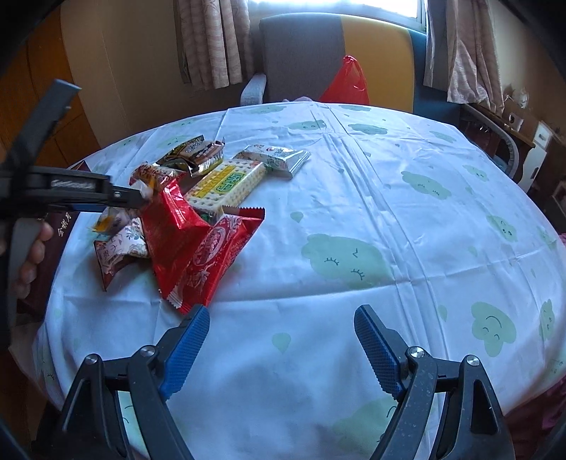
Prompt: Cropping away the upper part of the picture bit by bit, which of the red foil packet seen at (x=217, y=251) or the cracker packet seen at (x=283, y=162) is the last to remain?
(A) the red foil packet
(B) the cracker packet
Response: (A) the red foil packet

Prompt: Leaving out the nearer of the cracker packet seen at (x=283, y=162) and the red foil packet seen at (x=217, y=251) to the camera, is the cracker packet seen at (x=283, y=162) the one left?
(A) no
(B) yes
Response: (B) yes

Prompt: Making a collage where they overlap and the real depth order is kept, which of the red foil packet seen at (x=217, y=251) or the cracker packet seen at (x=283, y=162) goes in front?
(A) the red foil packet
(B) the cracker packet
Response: (A) the red foil packet

